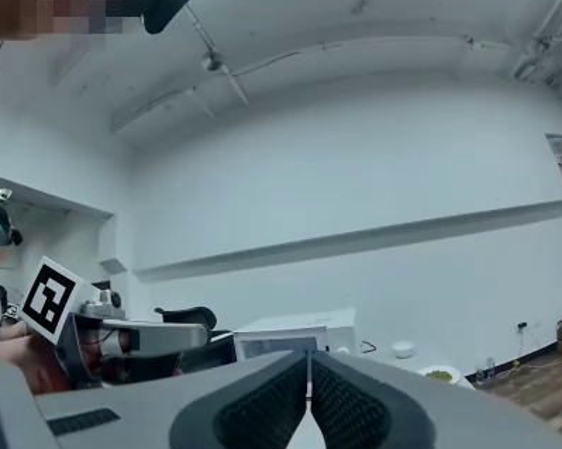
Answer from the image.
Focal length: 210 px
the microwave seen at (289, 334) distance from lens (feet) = 2
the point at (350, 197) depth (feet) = 5
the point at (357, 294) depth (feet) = 5
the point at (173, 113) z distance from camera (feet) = 8
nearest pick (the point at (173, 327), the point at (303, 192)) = point at (173, 327)
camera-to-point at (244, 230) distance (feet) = 6
